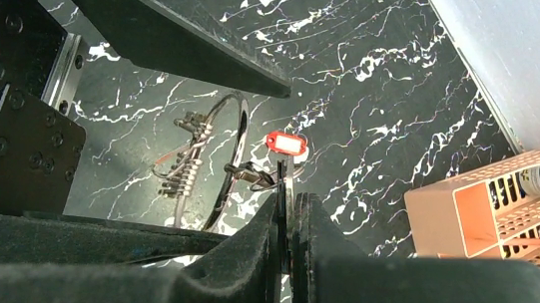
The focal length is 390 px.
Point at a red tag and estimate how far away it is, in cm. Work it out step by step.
Position in the image: (279, 142)
Endpoints: (265, 139), (305, 149)
Size in the image = sqrt((305 - 265)**2 + (149 - 139)**2) = 41 px
Actual size ~ 4.9 cm
Distance = focal length * actual size / size in the image = 390 * 4.9 / 41 = 46.6 cm
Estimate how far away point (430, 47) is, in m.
0.598
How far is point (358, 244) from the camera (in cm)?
49.6
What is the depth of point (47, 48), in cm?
14.1
